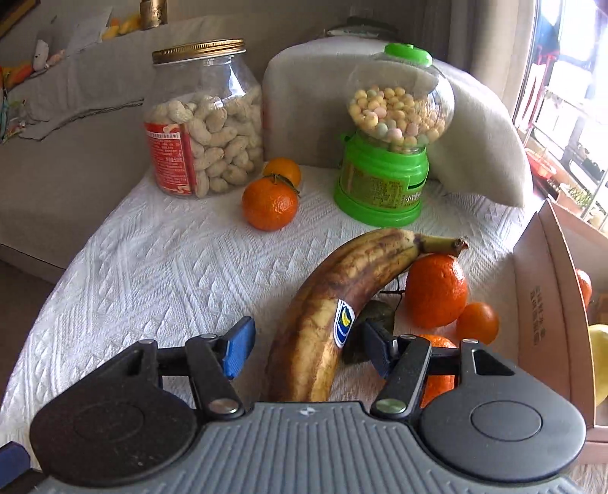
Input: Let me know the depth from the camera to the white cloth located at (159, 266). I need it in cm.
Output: 18.9
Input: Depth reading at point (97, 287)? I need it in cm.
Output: 17.0
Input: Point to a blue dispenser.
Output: not in frame
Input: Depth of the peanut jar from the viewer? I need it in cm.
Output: 20.1
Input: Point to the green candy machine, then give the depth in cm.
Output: (391, 133), 18.5 centimetres
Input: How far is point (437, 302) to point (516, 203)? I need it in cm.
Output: 15.5
